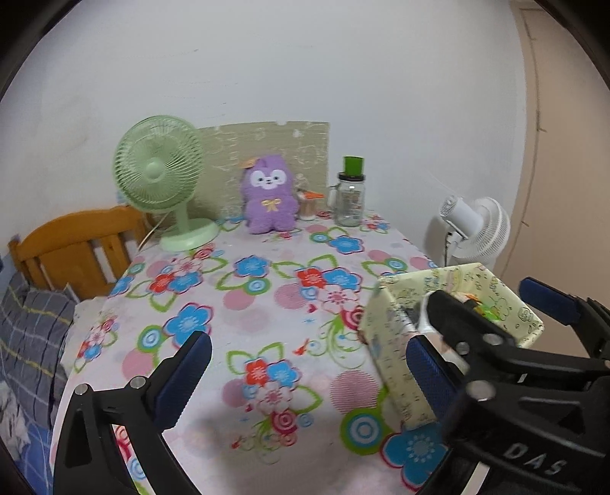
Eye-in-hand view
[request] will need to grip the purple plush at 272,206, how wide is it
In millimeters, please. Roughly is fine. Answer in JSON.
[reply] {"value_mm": 130}
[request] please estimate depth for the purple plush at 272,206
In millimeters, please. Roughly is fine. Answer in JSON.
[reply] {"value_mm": 568}
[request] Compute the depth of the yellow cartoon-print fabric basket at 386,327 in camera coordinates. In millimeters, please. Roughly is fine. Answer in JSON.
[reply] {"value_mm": 235}
